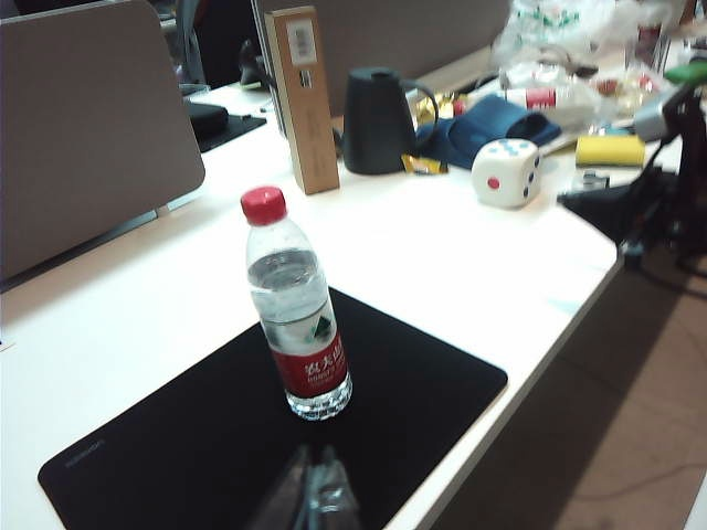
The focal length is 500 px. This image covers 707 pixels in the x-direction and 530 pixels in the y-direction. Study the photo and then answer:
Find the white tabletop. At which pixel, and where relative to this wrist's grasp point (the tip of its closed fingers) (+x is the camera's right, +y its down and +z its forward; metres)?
[442, 254], offset (0.118, -0.054, 0.588)

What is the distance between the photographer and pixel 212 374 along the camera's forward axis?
53.9cm

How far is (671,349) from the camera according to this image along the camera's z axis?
4.322ft

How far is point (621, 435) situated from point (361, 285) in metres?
0.830

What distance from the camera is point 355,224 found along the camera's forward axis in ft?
2.573

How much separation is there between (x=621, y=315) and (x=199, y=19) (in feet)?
6.514

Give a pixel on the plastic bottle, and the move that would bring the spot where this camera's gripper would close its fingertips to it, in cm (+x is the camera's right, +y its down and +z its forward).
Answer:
[296, 320], offset (-4.3, 0.5, 30.0)

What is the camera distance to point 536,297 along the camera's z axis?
581 mm

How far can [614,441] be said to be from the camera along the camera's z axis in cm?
111.6

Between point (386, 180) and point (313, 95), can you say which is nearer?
point (313, 95)

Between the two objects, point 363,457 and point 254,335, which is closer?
point 363,457

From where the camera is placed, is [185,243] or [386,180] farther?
[386,180]

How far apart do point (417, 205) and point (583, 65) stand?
67.0cm

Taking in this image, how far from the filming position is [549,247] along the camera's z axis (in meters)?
0.663

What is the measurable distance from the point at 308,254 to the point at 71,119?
1.805ft

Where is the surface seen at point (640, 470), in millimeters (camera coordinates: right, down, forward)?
(578, 427, 1049)

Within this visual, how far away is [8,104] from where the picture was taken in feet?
2.183

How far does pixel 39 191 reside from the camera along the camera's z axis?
2.383 feet

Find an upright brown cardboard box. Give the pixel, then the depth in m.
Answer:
(301, 98), 0.812 m

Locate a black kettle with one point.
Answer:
[376,120]

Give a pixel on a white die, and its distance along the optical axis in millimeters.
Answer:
(507, 170), 725 millimeters

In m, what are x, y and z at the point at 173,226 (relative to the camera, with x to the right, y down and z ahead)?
(-0.321, -0.067, 0.854)
